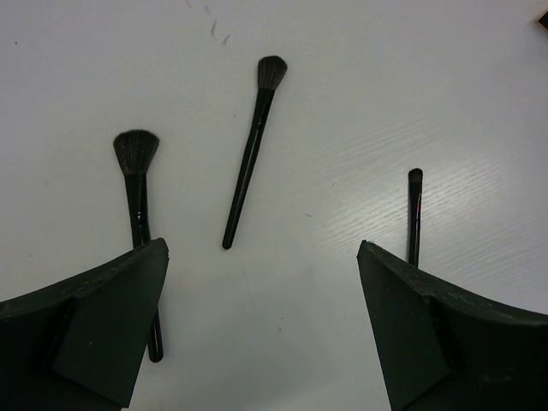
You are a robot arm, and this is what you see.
distance from camera to the surface at (276, 309) (cm): 26.4
the surface at (111, 355) distance from lens (cm): 10.1
the surface at (57, 195) camera range (cm): 29.1
the surface at (62, 21) distance from lens (cm): 32.1
viewer distance to the surface at (111, 84) (cm): 30.6
the surface at (46, 141) camera range (cm): 30.0
